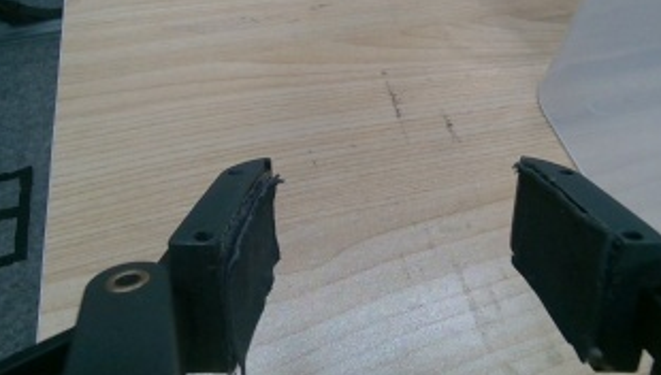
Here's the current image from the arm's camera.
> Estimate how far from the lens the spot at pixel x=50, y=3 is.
44.4 in
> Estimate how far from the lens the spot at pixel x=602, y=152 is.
7.2 in
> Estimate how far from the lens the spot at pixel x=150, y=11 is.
9.6 in
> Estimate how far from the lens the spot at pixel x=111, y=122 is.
8.1 in
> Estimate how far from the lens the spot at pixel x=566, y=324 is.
3.3 in
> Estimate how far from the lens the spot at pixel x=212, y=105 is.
8.4 in
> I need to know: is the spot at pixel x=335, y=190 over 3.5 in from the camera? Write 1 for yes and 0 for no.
1
